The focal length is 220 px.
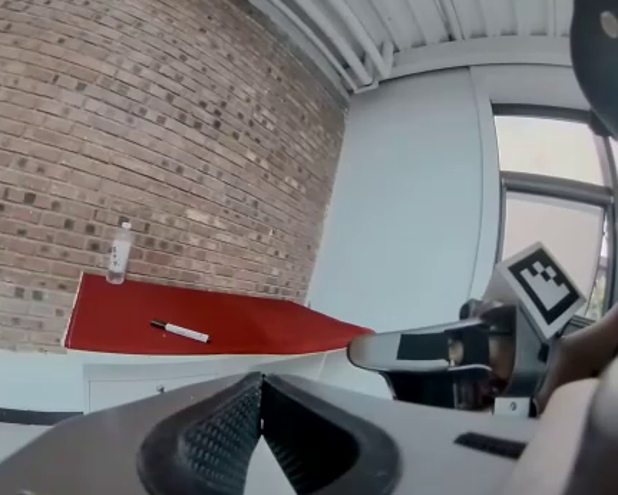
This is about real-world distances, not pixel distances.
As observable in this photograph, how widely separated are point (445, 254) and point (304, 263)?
0.924 metres

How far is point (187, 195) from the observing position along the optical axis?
0.879 metres

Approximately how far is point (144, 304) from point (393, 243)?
54.98 inches

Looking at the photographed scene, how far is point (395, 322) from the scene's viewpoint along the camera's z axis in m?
1.287

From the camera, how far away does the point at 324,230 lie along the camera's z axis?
174.7 centimetres

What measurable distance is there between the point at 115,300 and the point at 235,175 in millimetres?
848

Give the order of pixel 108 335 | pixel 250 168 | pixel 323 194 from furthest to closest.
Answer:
pixel 323 194 > pixel 250 168 > pixel 108 335

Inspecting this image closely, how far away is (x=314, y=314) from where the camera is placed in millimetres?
1169

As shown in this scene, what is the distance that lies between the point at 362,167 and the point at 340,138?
0.360 metres

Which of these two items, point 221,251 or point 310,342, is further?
point 221,251

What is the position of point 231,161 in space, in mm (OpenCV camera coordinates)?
(-385, -457, 1045)

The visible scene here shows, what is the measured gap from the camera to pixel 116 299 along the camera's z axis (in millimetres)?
444

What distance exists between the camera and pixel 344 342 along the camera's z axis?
2.639 feet

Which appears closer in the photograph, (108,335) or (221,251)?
(108,335)

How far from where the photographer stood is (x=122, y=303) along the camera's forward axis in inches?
17.05

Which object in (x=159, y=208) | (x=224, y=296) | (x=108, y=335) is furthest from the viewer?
(x=224, y=296)

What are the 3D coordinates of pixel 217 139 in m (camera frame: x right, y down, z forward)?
(-0.433, -0.550, 0.964)

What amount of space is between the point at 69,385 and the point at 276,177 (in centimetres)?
153.3

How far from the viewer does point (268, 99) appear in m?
1.192

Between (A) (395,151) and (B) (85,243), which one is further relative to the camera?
(A) (395,151)

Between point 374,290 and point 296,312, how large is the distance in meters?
0.587

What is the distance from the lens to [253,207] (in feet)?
3.896

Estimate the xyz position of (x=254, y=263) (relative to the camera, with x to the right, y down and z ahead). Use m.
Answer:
(-0.318, 0.092, 1.243)
